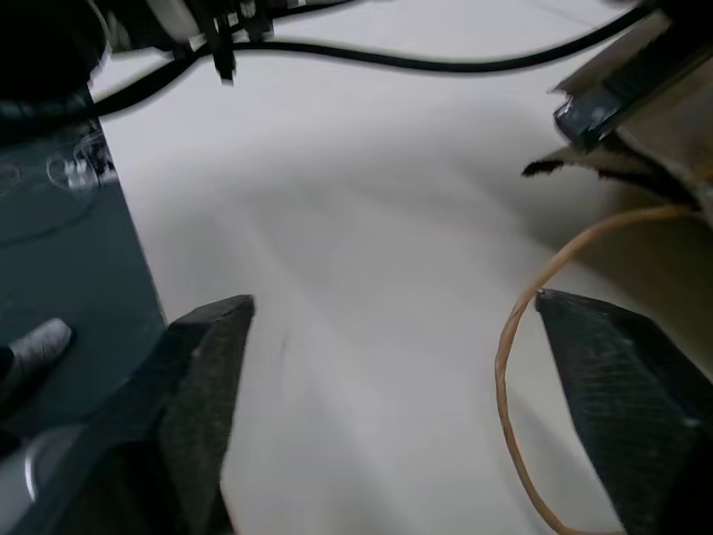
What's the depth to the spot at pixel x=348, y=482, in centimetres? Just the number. 14.1
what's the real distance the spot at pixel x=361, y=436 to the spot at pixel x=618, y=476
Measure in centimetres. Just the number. 9.2
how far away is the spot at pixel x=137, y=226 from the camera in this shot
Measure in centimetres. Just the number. 23.7
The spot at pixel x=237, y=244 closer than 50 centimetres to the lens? yes
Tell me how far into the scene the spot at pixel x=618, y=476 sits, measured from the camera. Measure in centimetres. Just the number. 7.0
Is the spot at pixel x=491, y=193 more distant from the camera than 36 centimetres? no
